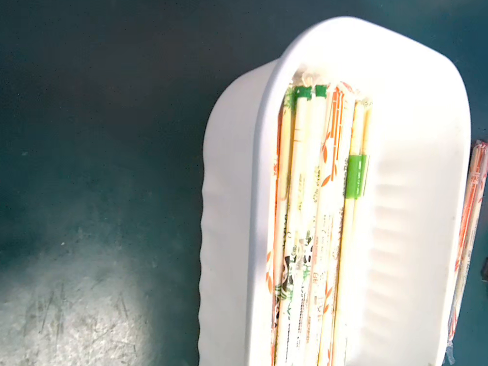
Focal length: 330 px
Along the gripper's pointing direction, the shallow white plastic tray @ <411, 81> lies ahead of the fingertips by 114 mm.
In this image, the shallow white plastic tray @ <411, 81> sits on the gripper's right.
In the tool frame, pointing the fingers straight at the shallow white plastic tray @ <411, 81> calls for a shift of 83 mm right and 54 mm up.
